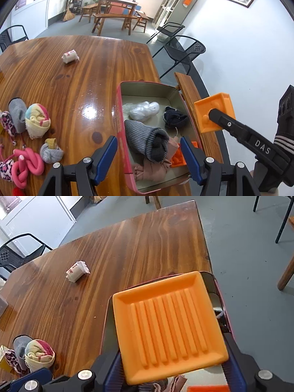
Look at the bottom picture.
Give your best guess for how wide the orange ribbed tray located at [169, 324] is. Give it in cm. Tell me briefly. I'd estimate 5.2 centimetres.
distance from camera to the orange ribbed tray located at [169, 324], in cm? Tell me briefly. About 10.0 centimetres.
